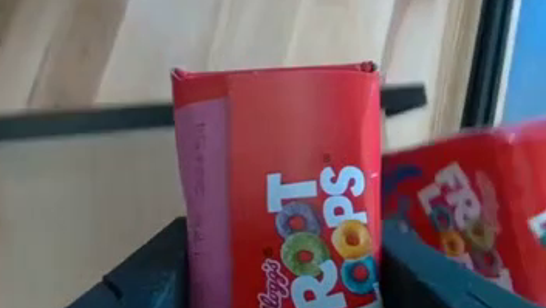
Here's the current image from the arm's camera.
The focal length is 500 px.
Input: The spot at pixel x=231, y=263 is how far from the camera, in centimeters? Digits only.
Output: 9
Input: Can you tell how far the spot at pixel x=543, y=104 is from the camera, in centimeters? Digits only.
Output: 179
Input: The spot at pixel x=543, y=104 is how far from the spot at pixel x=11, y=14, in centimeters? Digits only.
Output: 183
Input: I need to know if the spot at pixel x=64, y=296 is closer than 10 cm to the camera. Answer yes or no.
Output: No
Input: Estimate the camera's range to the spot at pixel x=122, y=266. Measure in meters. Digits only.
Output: 0.08
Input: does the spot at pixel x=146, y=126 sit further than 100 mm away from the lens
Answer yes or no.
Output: Yes
